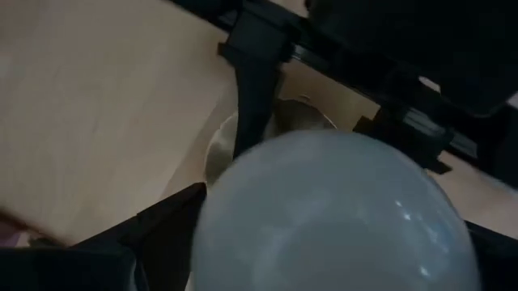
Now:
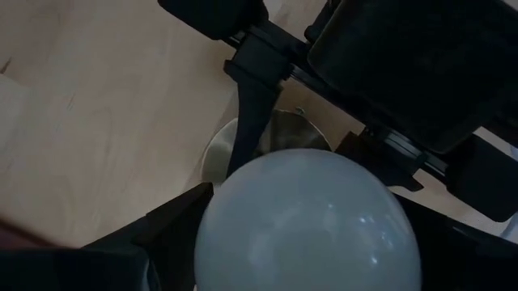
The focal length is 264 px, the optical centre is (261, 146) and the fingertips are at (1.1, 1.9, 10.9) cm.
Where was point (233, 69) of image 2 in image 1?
[229, 52]
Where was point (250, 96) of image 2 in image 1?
[250, 79]
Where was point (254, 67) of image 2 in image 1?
[251, 48]
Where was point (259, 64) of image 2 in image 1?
[256, 44]
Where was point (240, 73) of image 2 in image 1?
[237, 55]
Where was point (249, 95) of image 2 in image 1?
[249, 78]
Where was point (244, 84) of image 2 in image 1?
[242, 67]
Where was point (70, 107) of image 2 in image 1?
[54, 83]
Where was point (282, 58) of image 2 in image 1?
[282, 35]
